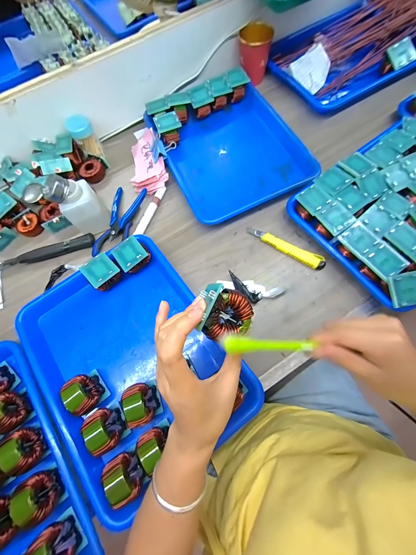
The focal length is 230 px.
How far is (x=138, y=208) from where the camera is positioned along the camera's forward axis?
446 millimetres

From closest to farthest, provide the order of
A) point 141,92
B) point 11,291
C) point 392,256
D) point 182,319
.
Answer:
point 182,319, point 392,256, point 11,291, point 141,92

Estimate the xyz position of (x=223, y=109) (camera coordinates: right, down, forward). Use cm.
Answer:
(3.5, -38.1, 52.6)

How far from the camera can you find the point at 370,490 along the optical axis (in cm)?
21.5

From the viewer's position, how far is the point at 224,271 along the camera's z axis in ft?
1.310

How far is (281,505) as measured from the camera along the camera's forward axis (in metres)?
0.218

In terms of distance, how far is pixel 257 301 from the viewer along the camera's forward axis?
36.4 cm

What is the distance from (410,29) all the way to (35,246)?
37.17 inches

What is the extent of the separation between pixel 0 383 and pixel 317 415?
477 mm

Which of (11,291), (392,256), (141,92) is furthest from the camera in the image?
(141,92)

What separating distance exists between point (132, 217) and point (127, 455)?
371mm

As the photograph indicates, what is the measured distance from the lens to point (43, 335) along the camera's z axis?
37.1cm

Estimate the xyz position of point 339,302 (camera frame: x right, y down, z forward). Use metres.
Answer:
(0.209, 0.040, 0.369)

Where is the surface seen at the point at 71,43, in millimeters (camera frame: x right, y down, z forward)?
(-346, -594, 588)

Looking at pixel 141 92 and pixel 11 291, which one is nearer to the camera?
pixel 11 291

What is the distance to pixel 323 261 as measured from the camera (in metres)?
0.385

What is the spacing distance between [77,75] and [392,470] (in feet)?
2.360

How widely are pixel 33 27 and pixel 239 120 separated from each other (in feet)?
2.140

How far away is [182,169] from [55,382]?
0.455m

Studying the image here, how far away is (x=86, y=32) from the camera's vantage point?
592mm

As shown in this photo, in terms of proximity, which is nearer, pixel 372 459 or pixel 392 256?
pixel 372 459

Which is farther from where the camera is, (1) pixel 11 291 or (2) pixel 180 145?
(2) pixel 180 145

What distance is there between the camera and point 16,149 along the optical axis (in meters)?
0.449
